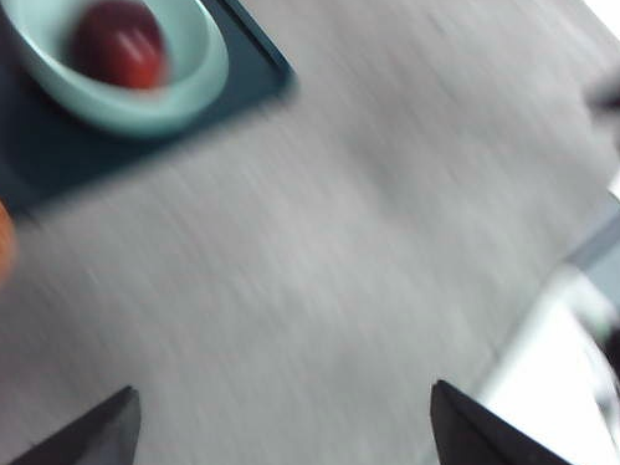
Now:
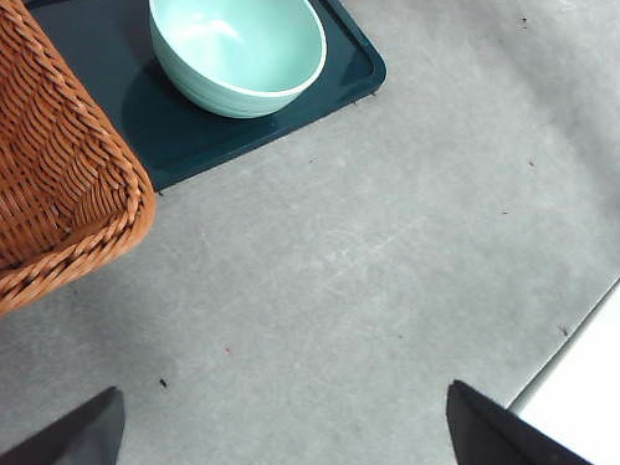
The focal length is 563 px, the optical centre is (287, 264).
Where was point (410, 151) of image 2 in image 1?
[326, 164]
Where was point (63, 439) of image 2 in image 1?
on the gripper
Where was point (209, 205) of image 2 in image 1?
[95, 235]
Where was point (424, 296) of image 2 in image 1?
[346, 322]
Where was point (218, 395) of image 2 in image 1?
hidden
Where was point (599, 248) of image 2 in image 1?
[524, 257]
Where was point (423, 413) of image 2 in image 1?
[350, 455]
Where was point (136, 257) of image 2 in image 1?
[1, 303]
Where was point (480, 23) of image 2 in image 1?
[393, 28]
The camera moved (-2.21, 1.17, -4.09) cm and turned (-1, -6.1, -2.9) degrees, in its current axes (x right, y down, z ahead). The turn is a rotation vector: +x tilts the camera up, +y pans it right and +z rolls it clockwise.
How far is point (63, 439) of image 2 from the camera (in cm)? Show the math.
Same point in image 1: it moves with the camera, so can't triangulate
Estimated depth ≈ 9.7 cm
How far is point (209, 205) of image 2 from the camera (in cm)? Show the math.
Same point in image 1: (95, 235)
Lens distortion: small
Without the rotation = (95, 235) rotated by (1, 6.1, 2.9) degrees = (161, 218)
Shift in x = 161 − 209 = -48 px
Pixels from centre = 161 − 287 = -126 px
Depth = (focal length × move right − pixels from centre × move ahead) ÷ shift = (563 × (-2.21) − (-126) × (-4.09)) ÷ (-48) = (-1244.23 − 515.34) ÷ (-48) = -1759.57 ÷ (-48) = 36.7 cm
